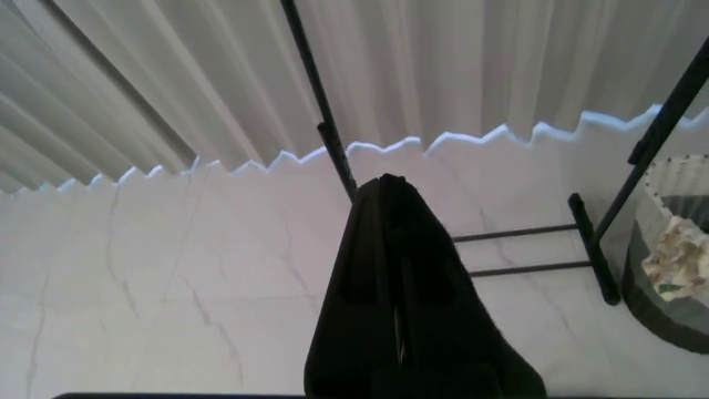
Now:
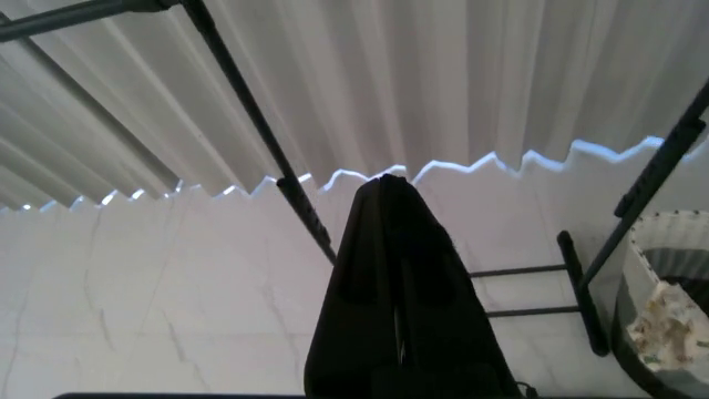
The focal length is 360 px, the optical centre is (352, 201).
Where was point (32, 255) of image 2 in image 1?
[52, 232]
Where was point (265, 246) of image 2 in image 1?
[284, 216]
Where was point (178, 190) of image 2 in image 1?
[195, 167]
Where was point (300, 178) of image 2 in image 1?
[315, 152]
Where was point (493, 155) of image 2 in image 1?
[504, 127]
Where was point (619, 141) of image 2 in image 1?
[626, 110]
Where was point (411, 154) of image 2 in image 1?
[425, 127]
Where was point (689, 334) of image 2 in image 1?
[703, 254]
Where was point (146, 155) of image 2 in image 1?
[165, 131]
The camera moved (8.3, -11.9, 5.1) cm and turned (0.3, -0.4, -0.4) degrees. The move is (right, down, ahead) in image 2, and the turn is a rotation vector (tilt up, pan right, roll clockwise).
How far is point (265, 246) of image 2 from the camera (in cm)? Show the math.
Same point in image 1: (284, 216)
Lens distortion: small
Corrected for the turn = (284, 216) rotated by (-0.3, 0.4, 0.4) degrees = (286, 217)
Shift in y = 217 − 246 = -29 px
Pixels from centre = 217 − 201 = 16 px
Depth = (focal length × move down − pixels from centre × move ahead) / shift = (360 × (-11.9) − 16 × 5.1) / (-29) = (-4284 − 81.6) / (-29) = -4365.6 / (-29) = 150.5 cm
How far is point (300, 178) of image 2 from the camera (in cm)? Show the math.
Same point in image 1: (315, 152)
Lens distortion: small
Corrected for the turn = (315, 152) rotated by (-0.3, 0.4, 0.4) degrees = (318, 154)
Shift in y = 154 − 178 = -24 px
Pixels from centre = 154 − 201 = -47 px
Depth = (focal length × move down − pixels from centre × move ahead) / shift = (360 × (-11.9) − (-47) × 5.1) / (-24) = (-4284 − (-239.7)) / (-24) = -4044.3 / (-24) = 168.5 cm
